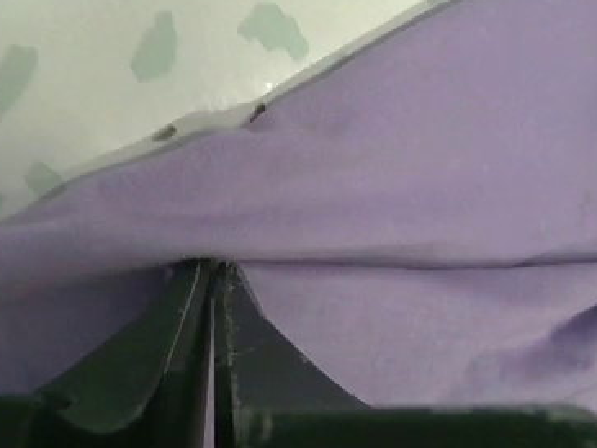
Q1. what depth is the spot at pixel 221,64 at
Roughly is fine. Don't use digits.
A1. fourteen centimetres

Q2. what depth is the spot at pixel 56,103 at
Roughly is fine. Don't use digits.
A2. thirteen centimetres

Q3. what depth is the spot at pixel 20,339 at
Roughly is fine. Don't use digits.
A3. thirteen centimetres

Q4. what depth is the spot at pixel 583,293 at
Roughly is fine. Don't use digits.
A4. twenty-one centimetres

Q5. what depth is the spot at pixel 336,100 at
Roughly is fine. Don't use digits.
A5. sixteen centimetres

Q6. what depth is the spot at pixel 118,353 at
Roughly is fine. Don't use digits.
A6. nine centimetres

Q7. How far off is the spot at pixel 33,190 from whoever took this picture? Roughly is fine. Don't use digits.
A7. thirteen centimetres

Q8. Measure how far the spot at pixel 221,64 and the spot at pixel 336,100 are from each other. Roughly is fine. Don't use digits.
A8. three centimetres

